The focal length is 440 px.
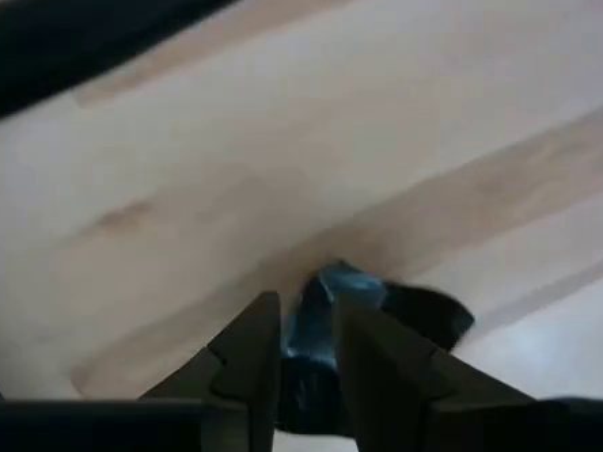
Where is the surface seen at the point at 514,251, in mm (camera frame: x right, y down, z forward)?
(116, 14, 250)

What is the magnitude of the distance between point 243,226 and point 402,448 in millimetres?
150

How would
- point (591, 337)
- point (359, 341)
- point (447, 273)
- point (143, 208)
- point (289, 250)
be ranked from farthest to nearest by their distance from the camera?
point (591, 337) > point (447, 273) > point (289, 250) > point (143, 208) > point (359, 341)

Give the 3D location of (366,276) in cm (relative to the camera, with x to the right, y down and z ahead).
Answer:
(2.8, 2.2, 19.6)

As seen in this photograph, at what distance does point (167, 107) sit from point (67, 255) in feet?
0.26

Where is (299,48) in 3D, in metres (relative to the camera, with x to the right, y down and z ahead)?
(-0.001, -0.074, 0.186)

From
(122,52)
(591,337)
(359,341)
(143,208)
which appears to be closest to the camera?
(359,341)

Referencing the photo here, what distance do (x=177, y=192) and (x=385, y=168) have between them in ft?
0.32

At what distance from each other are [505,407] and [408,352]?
1.18 inches

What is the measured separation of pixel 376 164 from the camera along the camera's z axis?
21.3cm

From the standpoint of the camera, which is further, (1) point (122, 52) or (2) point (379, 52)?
(2) point (379, 52)

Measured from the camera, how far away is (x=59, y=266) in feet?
0.62

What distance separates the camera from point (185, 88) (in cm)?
18.0

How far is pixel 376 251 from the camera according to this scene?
229 mm

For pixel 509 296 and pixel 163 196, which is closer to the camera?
pixel 163 196

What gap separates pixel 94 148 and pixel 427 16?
0.501 ft

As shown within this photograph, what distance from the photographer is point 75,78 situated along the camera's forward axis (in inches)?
6.35

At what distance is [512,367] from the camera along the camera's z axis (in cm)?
28.0

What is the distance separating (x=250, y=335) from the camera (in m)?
0.08

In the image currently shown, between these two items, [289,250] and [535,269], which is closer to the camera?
[289,250]

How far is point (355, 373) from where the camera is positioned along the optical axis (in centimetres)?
8.9

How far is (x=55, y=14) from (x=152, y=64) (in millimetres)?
38

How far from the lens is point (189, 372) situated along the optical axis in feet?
0.21
